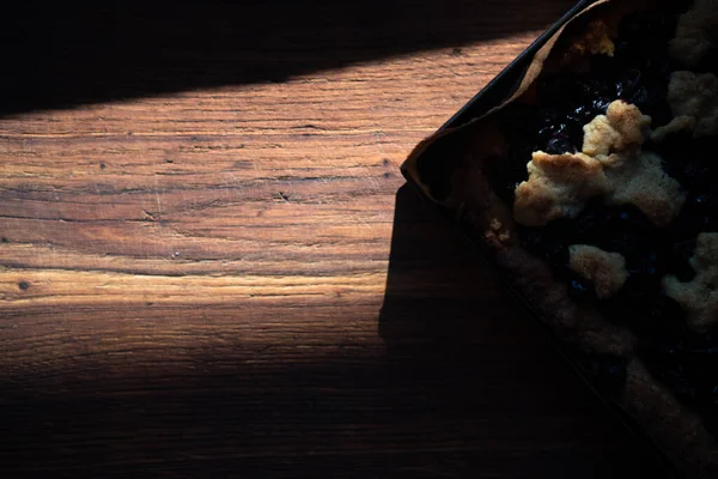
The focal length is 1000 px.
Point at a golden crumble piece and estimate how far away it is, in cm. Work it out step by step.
Pixel: (600, 174)
Edge pixels: (515, 192), (659, 159)
Size in the image = sqrt((659 - 515)^2 + (192 - 159)^2) = 148 px
Physical size: about 5.5 cm
Depth = focal length * physical size / size in the image = 1000 * 5.5 / 148 = 37.2 cm
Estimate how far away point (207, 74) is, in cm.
41.1
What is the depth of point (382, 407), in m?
0.410
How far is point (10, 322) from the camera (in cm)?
40.6
